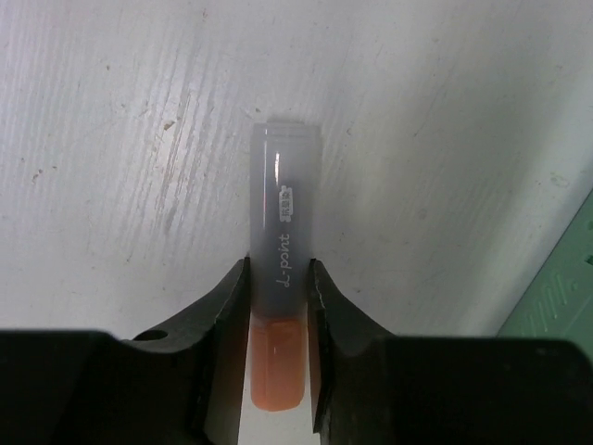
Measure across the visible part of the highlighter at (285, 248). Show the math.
True size ≈ 11.6 cm
Endpoints: (285, 123), (285, 409)
Size in pixels = 409 − 123 = 286 px
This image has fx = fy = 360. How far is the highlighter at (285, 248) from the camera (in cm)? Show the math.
Distance = focal length × true size / size in pixels = 360 × 11.6 / 286 = 14.6 cm
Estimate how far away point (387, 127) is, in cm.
13.5
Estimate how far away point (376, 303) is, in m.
0.155
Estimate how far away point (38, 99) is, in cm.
13.4
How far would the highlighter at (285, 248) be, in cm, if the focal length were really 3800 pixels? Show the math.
Distance = focal length × true size / size in pixels = 3800 × 11.6 / 286 = 154.1 cm
